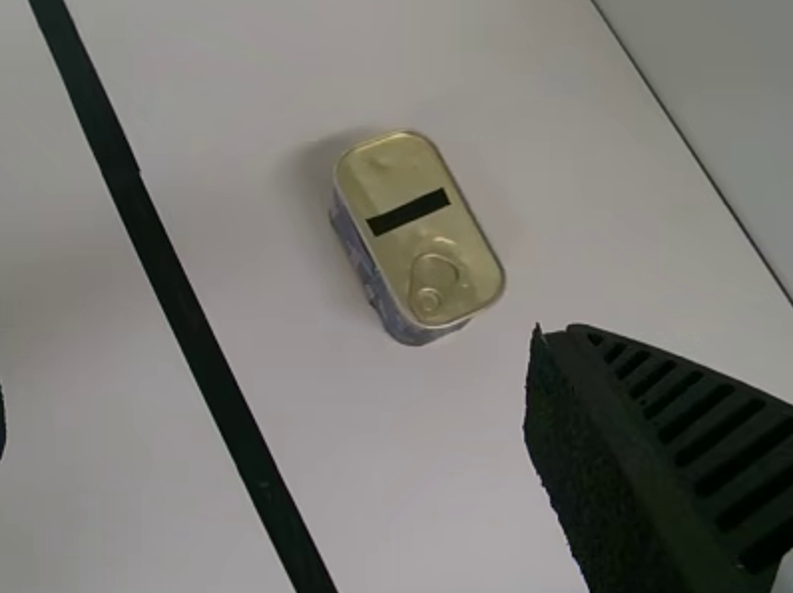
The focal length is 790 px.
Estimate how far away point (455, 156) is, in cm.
44.5
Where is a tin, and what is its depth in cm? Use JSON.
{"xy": [417, 245], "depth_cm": 37.7}
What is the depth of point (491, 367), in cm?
40.9
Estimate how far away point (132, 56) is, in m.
0.44
